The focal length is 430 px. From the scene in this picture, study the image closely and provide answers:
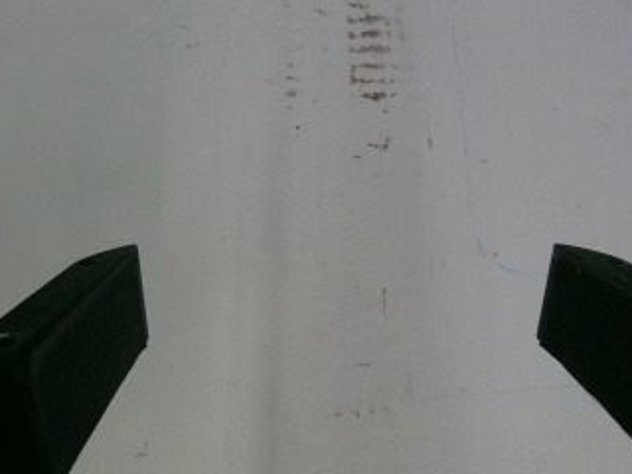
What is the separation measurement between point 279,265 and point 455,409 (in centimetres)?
13.7

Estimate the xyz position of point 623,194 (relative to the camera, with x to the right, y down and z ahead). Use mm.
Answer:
(217, -30, 308)

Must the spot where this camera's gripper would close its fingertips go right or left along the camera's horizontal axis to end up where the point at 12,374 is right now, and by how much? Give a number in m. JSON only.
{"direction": "left", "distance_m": 0.046}

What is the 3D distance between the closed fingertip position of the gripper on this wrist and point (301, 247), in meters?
0.14

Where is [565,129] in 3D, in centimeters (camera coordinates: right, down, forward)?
(17.7, -7.6, 30.7)

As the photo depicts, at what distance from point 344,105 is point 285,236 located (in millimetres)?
94

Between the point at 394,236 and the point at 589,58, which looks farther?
the point at 589,58

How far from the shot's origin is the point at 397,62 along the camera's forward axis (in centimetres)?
28.9

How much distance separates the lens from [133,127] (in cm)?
24.9

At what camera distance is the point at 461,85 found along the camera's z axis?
0.30 m

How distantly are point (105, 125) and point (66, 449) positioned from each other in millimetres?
222

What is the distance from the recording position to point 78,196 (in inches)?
9.35

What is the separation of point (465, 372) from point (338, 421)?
84 mm

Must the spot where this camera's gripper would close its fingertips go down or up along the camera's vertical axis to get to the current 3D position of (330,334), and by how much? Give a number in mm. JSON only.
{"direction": "down", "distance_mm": 51}

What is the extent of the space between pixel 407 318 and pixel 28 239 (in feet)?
0.72

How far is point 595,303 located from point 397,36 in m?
0.26

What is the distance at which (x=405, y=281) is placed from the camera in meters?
0.27

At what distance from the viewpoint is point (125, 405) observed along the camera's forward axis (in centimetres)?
22.6

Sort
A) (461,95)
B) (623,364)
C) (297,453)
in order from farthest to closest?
(461,95), (297,453), (623,364)

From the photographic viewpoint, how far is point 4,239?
22.6cm

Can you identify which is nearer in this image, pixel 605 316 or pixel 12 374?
pixel 12 374

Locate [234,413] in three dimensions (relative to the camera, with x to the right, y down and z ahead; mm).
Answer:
(-45, 98, 235)

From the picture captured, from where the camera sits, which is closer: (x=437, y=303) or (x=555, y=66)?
(x=437, y=303)

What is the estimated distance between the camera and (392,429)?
0.25 m

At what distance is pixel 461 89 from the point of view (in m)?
0.30

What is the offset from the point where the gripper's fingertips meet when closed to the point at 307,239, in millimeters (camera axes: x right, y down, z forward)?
(-11, -5, 146)

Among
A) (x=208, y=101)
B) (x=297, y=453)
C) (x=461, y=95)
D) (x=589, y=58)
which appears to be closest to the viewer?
(x=297, y=453)
